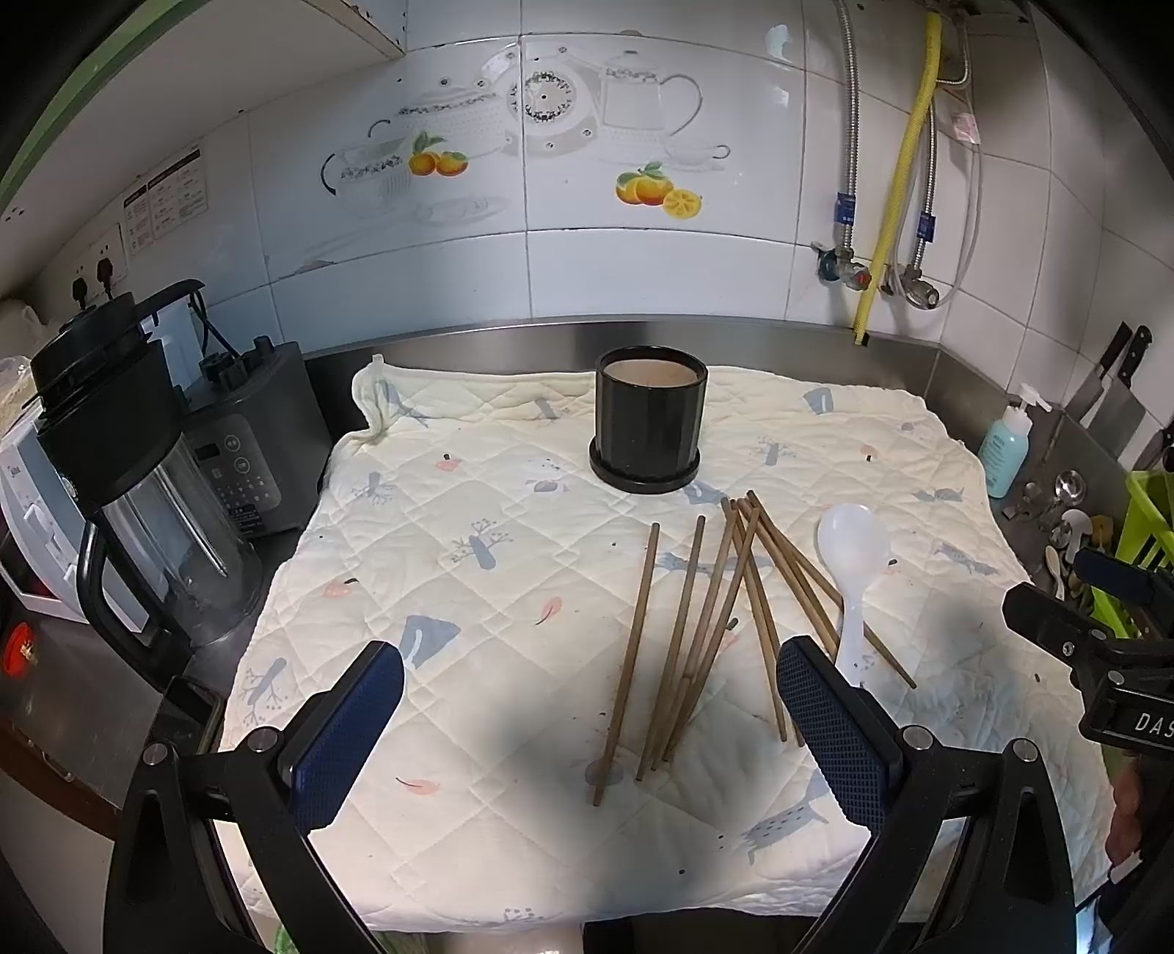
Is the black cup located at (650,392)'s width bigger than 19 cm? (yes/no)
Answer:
No
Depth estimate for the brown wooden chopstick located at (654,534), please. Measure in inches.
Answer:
About 15.1 in
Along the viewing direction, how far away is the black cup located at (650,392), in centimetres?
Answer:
About 36.5 cm
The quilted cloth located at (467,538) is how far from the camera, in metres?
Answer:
About 0.385 m
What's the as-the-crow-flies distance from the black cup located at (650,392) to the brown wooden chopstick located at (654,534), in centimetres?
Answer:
About 12.0 cm
